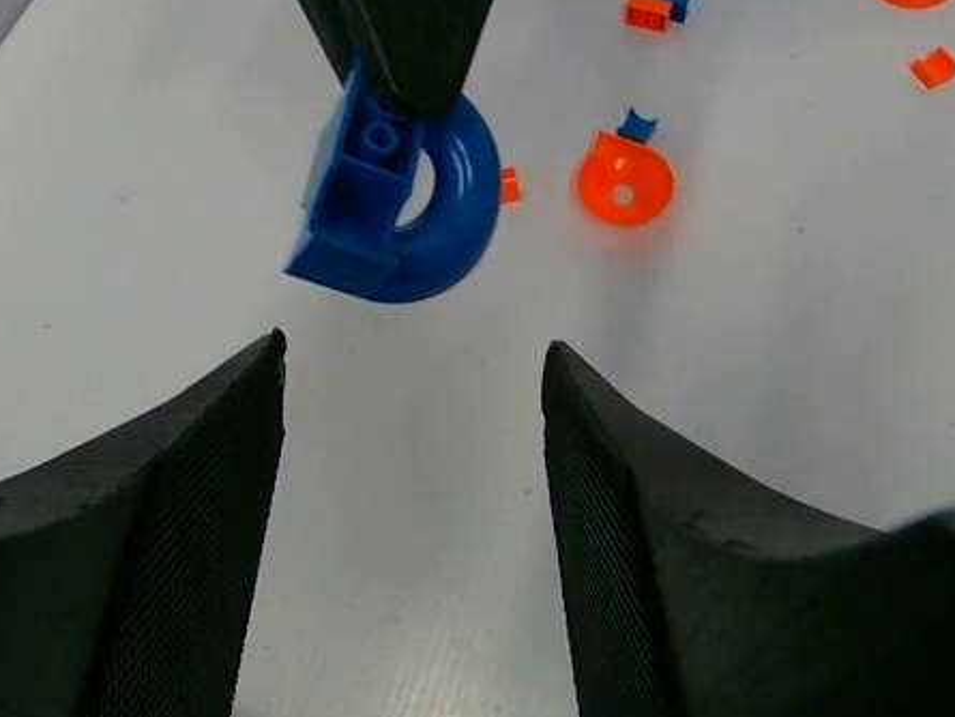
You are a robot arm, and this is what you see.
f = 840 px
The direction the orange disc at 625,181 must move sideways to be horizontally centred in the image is left.
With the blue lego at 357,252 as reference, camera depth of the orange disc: farther.
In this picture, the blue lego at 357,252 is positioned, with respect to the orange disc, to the left.
